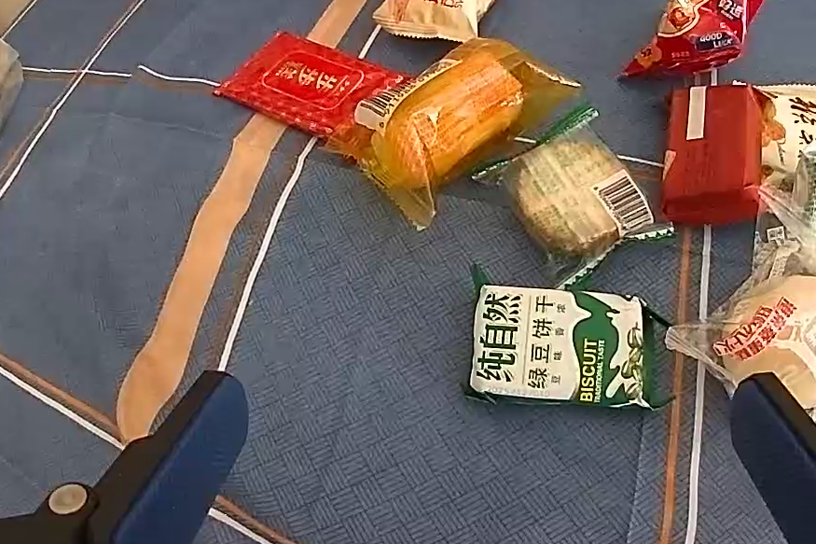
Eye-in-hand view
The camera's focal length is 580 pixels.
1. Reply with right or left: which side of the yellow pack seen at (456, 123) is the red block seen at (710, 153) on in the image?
right
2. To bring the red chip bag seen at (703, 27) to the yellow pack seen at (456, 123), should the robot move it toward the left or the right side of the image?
left
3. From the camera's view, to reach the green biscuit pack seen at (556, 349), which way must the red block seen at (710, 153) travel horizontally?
left
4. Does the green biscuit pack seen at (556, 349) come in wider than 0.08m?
no
